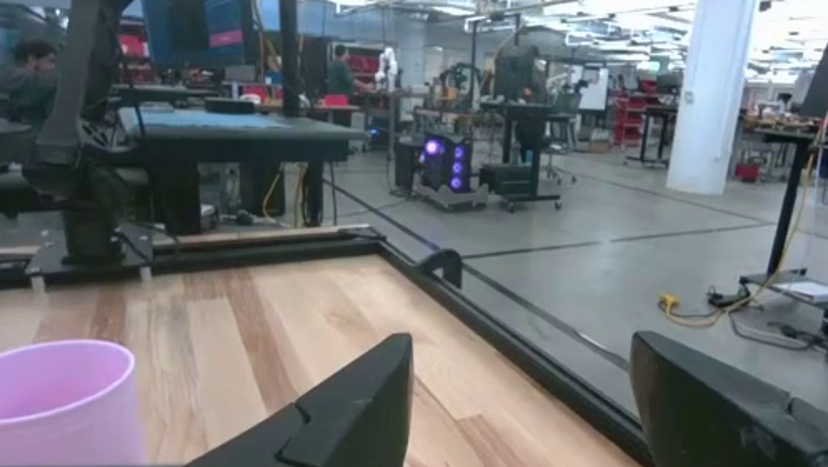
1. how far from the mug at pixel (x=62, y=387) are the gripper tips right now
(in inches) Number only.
13.1
